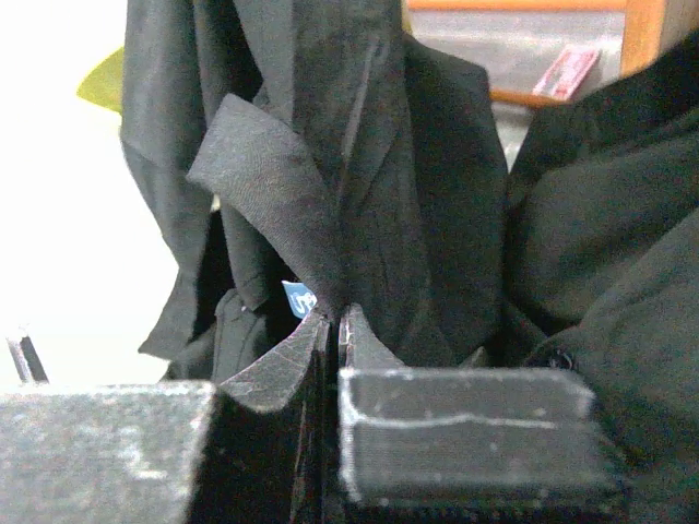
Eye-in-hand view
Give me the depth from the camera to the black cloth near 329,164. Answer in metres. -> 0.160 metres.
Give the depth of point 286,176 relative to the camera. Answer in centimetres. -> 14.4 centimetres.
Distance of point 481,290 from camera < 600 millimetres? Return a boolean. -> True
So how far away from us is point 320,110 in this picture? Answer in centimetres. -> 16.1 centimetres.
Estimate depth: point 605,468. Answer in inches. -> 1.2 inches.
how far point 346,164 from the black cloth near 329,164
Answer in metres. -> 0.007 metres.
